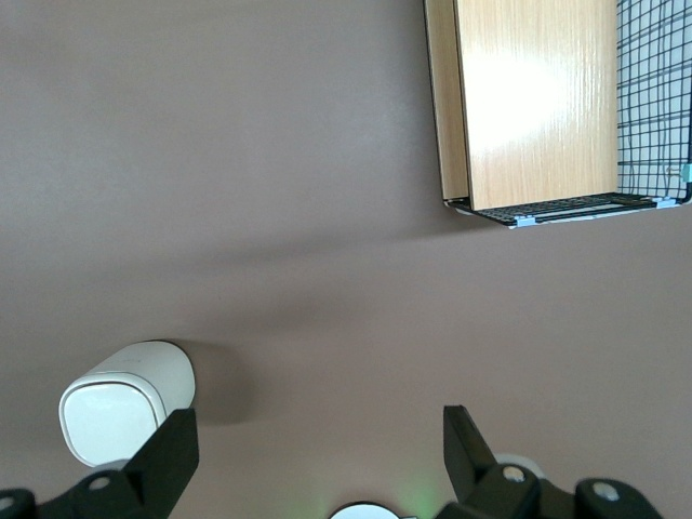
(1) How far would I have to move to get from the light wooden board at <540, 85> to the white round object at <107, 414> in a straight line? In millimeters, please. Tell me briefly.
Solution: About 652 millimetres.
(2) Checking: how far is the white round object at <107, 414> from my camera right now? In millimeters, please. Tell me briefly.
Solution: Looks like 527 millimetres.
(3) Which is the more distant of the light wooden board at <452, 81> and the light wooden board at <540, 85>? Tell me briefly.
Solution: The light wooden board at <452, 81>, it's more distant.
